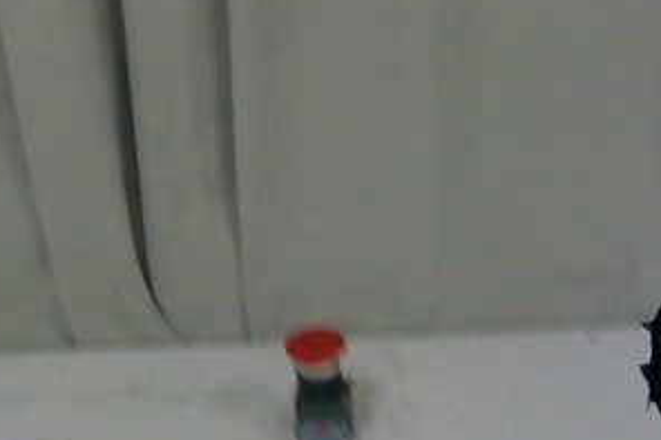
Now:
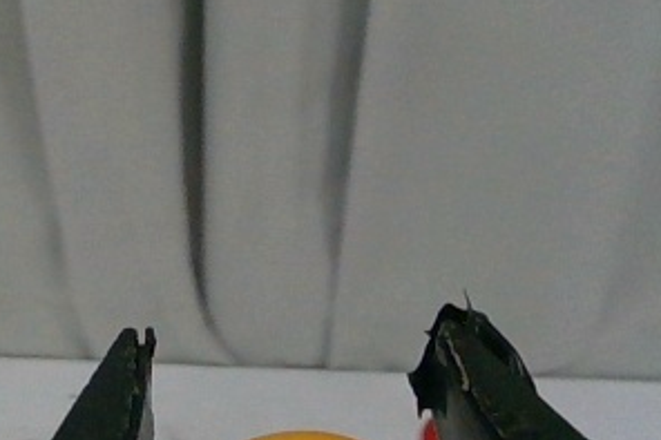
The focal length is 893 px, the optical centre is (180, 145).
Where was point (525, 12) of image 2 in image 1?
[330, 55]
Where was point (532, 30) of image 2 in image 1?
[337, 66]
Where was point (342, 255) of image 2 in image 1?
[243, 241]
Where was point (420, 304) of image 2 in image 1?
[306, 278]
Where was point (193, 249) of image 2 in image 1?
[139, 245]
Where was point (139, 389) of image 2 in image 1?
on the gripper
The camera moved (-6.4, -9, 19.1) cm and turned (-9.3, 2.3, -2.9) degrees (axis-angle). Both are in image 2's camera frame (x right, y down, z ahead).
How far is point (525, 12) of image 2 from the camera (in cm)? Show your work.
Same point in image 1: (330, 55)
Lens distortion: small
Without the rotation = (330, 55) rotated by (9.3, -2.3, 2.9) degrees = (305, -87)
Disparity in x = 305 - 525 = -220 px
Pixels from centre = 305 - 180 = 125 px
Depth = (focal length * move right - pixels from centre * move ahead) / disparity = (893 * (-6.4) - 125 * 19.1) / (-220) = (-5715.2 - 2387.5) / (-220) = -8102.7 / (-220) = 36.8 cm
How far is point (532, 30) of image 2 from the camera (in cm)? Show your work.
Same point in image 1: (337, 66)
Lens distortion: small
Without the rotation = (337, 66) rotated by (9.3, -2.3, 2.9) degrees = (312, -75)
Disparity in x = 312 - 532 = -220 px
Pixels from centre = 312 - 180 = 132 px
Depth = (focal length * move right - pixels from centre * move ahead) / disparity = (893 * (-6.4) - 132 * 19.1) / (-220) = (-5715.2 - 2521.2) / (-220) = -8236.4 / (-220) = 37.4 cm
